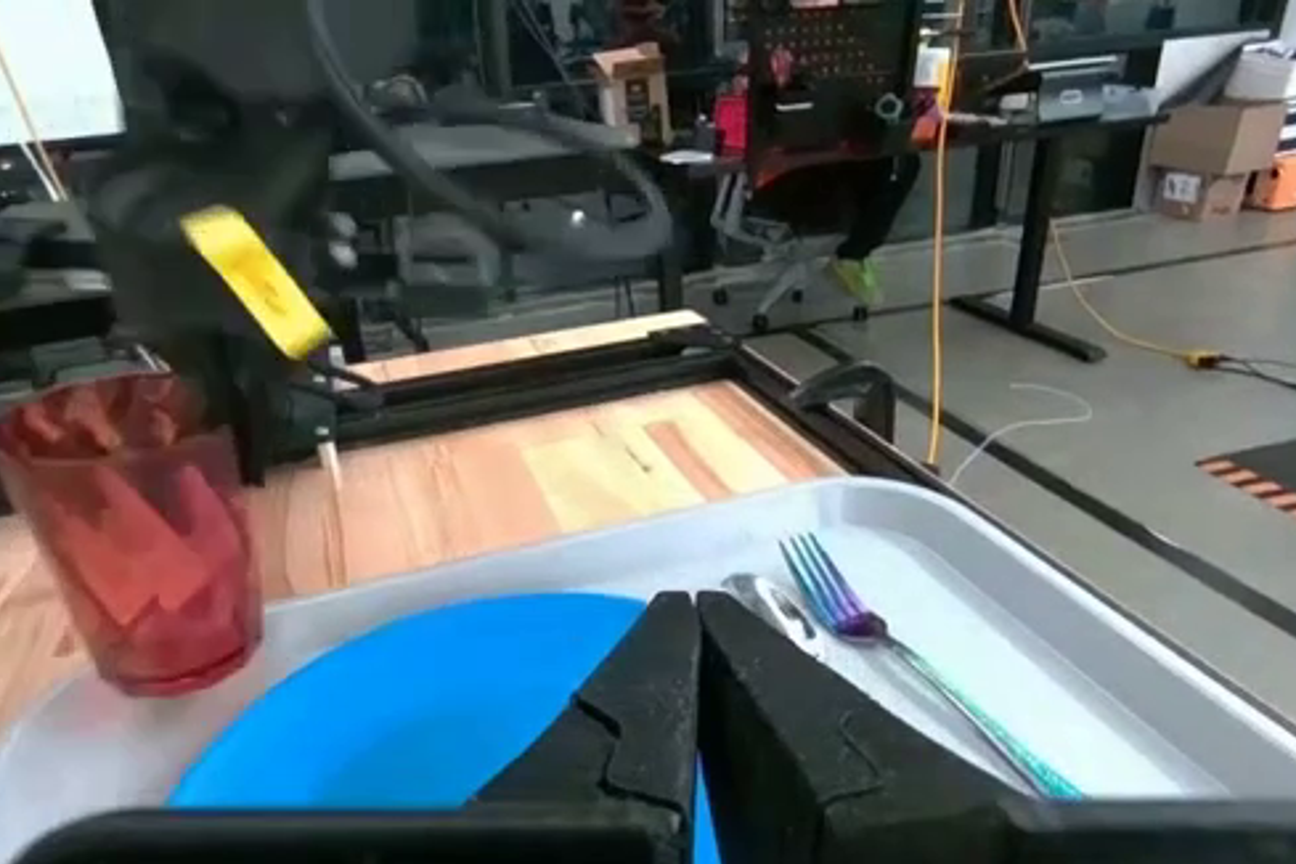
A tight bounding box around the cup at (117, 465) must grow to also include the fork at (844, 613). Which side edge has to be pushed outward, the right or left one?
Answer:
right
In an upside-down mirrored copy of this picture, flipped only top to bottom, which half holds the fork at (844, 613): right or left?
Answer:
right
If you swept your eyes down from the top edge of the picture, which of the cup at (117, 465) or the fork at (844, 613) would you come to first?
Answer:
the cup
